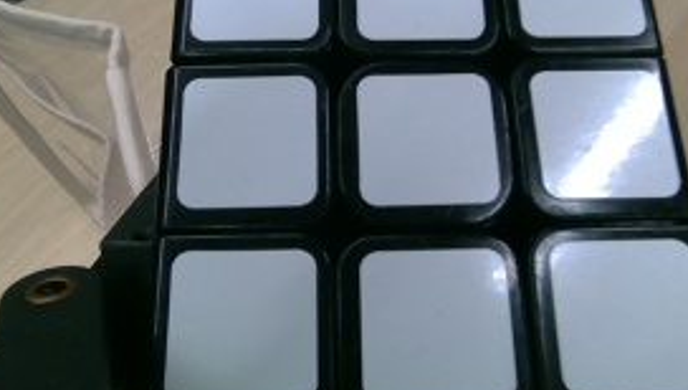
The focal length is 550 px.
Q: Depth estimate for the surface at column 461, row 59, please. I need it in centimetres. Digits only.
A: 6.9
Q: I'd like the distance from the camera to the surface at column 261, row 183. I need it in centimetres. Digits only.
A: 6.5
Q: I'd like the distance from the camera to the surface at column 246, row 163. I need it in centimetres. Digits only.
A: 6.6
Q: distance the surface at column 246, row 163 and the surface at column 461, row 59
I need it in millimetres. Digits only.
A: 30
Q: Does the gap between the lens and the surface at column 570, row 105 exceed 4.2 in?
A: no
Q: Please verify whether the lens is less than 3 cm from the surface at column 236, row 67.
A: no
